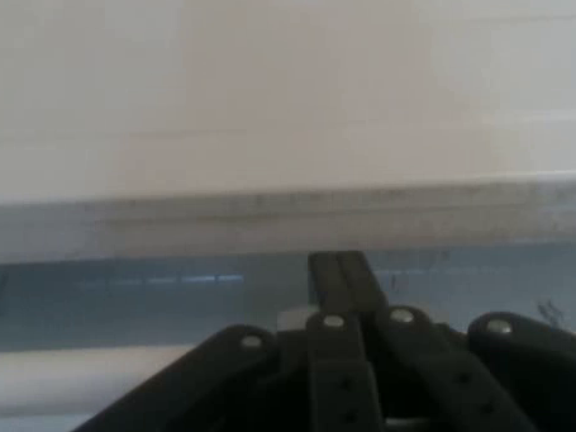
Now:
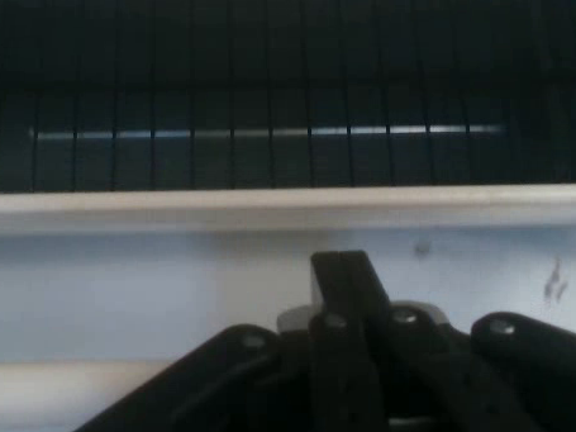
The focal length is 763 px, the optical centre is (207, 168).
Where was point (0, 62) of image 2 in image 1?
hidden
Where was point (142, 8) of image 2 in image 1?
hidden
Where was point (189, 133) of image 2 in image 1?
[214, 274]
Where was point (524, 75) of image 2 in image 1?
hidden
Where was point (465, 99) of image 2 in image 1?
hidden
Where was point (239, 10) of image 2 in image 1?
hidden
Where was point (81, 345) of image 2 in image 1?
out of view
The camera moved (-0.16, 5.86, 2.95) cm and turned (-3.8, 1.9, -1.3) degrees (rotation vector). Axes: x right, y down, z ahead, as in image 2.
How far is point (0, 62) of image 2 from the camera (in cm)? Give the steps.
In image 1: hidden, so can't triangulate
Estimated depth: about 46.9 cm
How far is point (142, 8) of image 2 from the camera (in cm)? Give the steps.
In image 1: hidden, so can't triangulate
Estimated depth: about 50.5 cm
